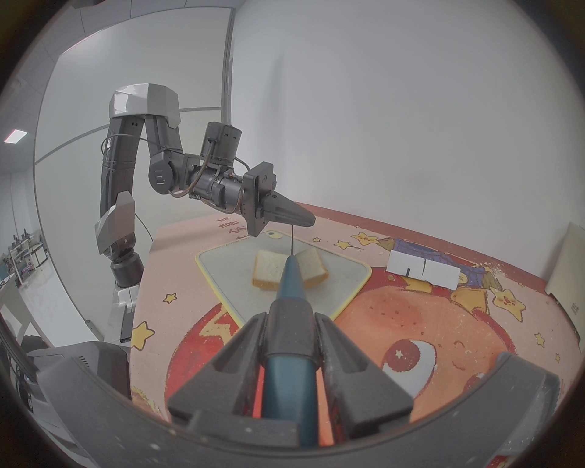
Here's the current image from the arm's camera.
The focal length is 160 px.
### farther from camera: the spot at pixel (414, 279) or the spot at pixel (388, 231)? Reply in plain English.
The spot at pixel (388, 231), it's more distant.

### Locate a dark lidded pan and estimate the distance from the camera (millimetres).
I don't see the dark lidded pan anywhere in the frame.

